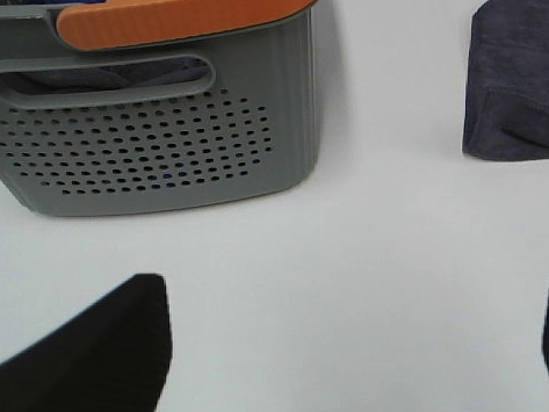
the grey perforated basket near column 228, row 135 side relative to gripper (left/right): Left
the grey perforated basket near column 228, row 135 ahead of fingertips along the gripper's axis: 10 inches
